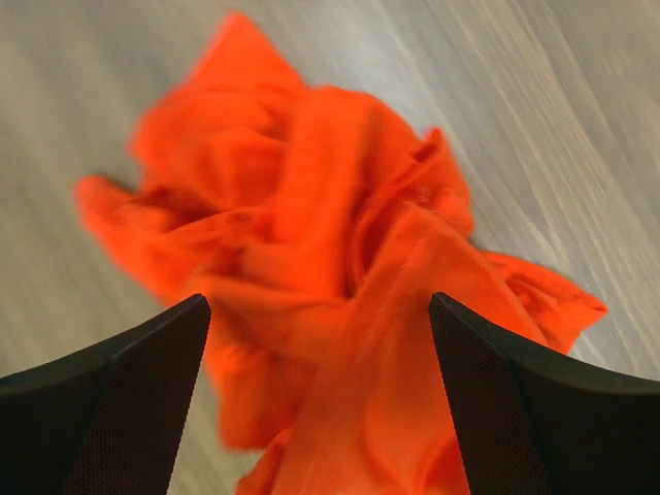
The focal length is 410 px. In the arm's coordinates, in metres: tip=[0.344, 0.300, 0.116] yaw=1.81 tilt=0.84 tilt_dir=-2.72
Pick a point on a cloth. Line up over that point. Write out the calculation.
Cloth: pixel (292, 203)
Spot straight below the gripper: (321, 300)
Error right in the image ≈ -0.016 m
Error up in the image ≈ 0.039 m
Image right, in the arm's axes = (cos(yaw), sin(yaw)) = (cos(1.81), sin(1.81)) = (-0.237, 0.972)
Image up, in the arm's axes = (-sin(yaw), cos(yaw)) = (-0.972, -0.237)
Move = error right × image right + error up × image up = -0.016 × (-0.237, 0.972) + 0.039 × (-0.972, -0.237) = (-0.034, -0.025) m
Goal = tip + move = (0.344, 0.300) + (-0.034, -0.025) = (0.310, 0.275) m
Distance to move = √((-0.034)² + (-0.025)²) = 0.042 m
Lined up before moving (within 0.02 m)? 0.042 ≥ 0.02, so no
